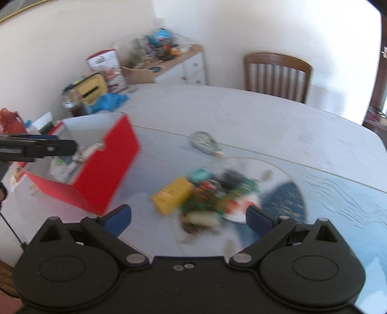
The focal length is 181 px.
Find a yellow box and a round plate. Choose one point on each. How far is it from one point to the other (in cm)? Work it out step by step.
Yellow box: at (172, 194), depth ≈ 29.9 cm
Round plate: at (244, 166), depth ≈ 35.7 cm
Difference in the image plane ≈ 14.8 cm
Depth difference = 35.7 − 29.9 = 5.8 cm
Total distance = √(difference in the image plane² + depth difference²) = √(14.8² + 5.8²) = 15.9 cm
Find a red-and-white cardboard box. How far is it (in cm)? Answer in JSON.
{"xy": [106, 169], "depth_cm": 32.6}
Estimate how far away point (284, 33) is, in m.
0.769
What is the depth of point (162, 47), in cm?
97.4
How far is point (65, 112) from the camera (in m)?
0.724
